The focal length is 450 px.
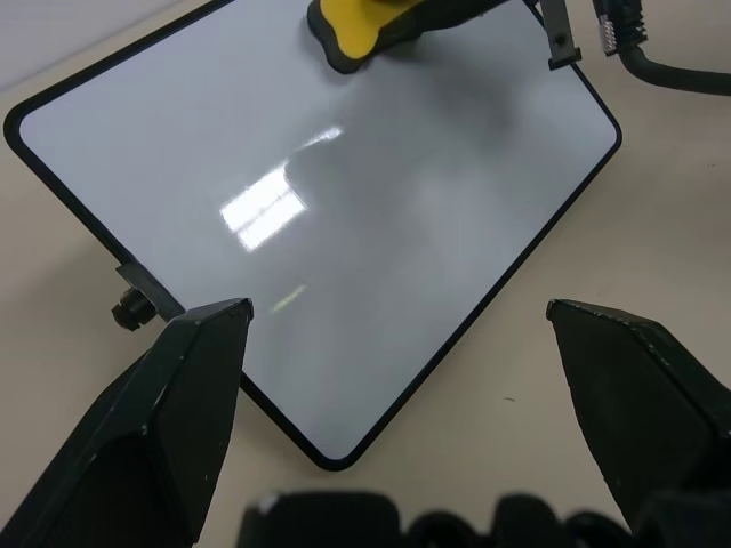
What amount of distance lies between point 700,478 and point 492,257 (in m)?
0.13

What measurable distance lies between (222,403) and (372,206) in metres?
0.11

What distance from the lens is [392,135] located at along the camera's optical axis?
178 millimetres

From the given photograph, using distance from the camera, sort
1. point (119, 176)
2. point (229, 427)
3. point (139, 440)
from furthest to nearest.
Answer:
point (119, 176), point (229, 427), point (139, 440)

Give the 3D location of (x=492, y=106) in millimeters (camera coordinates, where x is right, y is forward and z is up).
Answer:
(57, 200, 77)

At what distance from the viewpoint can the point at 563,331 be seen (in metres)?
0.10

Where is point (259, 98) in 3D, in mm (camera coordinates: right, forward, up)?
(-38, 160, 64)

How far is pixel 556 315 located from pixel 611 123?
0.587 ft

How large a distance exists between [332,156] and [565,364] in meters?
0.11

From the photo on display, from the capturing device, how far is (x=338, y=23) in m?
0.17

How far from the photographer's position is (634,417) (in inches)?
2.92

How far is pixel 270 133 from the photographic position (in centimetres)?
15.9

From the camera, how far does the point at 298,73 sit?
16.6 centimetres

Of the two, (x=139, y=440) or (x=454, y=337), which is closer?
(x=139, y=440)

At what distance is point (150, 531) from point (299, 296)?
9.8 centimetres

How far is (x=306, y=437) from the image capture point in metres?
0.15

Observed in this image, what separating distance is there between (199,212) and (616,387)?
0.13 meters

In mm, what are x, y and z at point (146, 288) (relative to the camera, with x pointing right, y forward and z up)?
(-66, 136, -3)

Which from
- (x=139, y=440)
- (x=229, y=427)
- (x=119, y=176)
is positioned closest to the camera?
(x=139, y=440)

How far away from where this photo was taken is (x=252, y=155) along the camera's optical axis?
0.16m

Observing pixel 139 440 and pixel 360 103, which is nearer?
pixel 139 440

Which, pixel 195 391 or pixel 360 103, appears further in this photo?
pixel 360 103

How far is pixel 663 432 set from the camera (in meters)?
0.07
